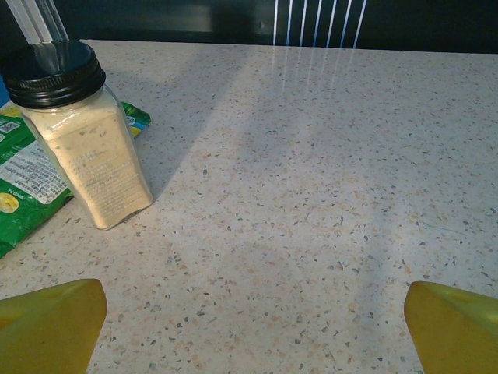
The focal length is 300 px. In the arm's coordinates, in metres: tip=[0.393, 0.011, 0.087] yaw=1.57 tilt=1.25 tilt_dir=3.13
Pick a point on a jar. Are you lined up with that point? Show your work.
Jar: pixel (78, 140)
Where the gripper would land if lowered vertically: (249, 366)
Offset right in the picture ≈ -0.088 m
Offset up in the picture ≈ 0.081 m
Picture right, in the arm's axes = (cos(yaw), sin(yaw)) = (cos(1.57), sin(1.57)) = (0.001, 1.000)
Picture up, in the arm's axes = (-sin(yaw), cos(yaw)) = (-1.000, 0.001)
Move = offset right × picture right + offset up × picture up = -0.088 × (0.001, 1.000) + 0.081 × (-1.000, 0.001) = (-0.081, -0.088) m
New position = tip + move = (0.393, 0.011) + (-0.081, -0.088) = (0.312, -0.077) m
Distance to move = √((-0.081)² + (-0.088)²) = 0.120 m
Lined up (within 0.02 m)? 0.120 ≥ 0.02, so no
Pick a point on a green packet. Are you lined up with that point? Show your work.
Green packet: pixel (23, 179)
Where the gripper would land if lowered vertically: (249, 366)
Offset right in the picture ≈ -0.155 m
Offset up in the picture ≈ 0.104 m
Picture right, in the arm's axes = (cos(yaw), sin(yaw)) = (cos(1.57), sin(1.57)) = (0.001, 1.000)
Picture up, in the arm's axes = (-sin(yaw), cos(yaw)) = (-1.000, 0.001)
Move = offset right × picture right + offset up × picture up = -0.155 × (0.001, 1.000) + 0.104 × (-1.000, 0.001) = (-0.104, -0.155) m
New position = tip + move = (0.393, 0.011) + (-0.104, -0.155) = (0.289, -0.144) m
Distance to move = √((-0.104)² + (-0.155)²) = 0.187 m
Lined up (within 0.02 m)? 0.187 ≥ 0.02, so no
